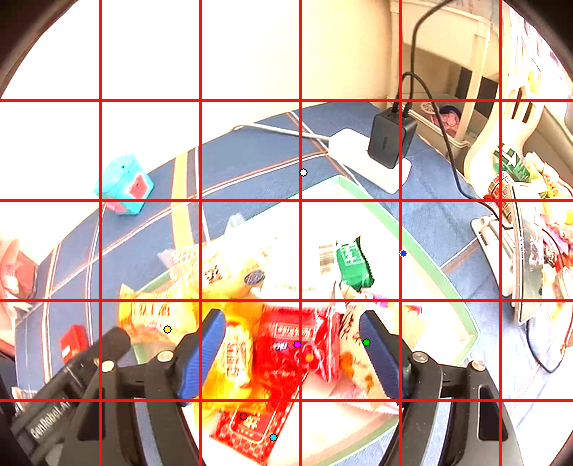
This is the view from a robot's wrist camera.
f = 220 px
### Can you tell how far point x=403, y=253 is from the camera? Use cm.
20.9 centimetres

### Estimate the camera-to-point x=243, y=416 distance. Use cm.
15.0 centimetres

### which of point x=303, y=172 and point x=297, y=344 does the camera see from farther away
point x=303, y=172

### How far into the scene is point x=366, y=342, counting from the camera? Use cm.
9.7 centimetres

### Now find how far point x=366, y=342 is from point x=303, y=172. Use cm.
24.6 centimetres

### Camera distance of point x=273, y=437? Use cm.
14.0 centimetres

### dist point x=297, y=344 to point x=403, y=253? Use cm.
14.4 centimetres

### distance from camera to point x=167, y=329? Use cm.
14.8 centimetres

